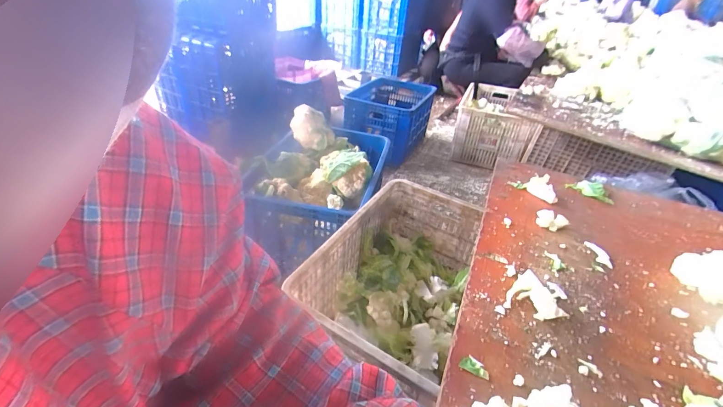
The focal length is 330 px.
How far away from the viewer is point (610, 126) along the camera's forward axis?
1.323 metres

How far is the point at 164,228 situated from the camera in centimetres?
20.2

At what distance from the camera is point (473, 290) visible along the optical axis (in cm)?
57.4

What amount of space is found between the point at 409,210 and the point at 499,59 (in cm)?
141.2

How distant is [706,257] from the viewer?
0.614 meters

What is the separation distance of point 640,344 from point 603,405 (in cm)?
14.2

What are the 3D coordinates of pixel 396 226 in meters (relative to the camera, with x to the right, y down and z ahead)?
(0.108, 0.070, 1.045)

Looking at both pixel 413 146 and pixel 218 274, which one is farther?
pixel 413 146

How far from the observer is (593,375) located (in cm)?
46.0

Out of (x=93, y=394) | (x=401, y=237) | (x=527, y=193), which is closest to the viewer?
(x=93, y=394)

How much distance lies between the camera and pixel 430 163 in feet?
5.951

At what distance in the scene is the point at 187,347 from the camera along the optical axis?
0.246m

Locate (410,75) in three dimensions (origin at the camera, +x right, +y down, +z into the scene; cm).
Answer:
(40.0, -106.3, 275.8)

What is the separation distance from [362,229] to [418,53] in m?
2.009

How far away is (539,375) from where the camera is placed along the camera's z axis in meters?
0.455

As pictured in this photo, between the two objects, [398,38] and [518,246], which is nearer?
[518,246]

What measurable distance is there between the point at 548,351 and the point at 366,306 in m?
0.425

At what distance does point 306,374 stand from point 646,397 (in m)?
0.465

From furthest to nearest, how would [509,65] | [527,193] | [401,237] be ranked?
1. [509,65]
2. [401,237]
3. [527,193]

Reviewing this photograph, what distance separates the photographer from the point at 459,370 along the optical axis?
452 mm

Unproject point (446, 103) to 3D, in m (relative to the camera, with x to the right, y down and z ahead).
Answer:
(0.641, -0.758, 2.535)

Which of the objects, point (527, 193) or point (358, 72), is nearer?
point (527, 193)

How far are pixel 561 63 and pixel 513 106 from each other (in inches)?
41.59
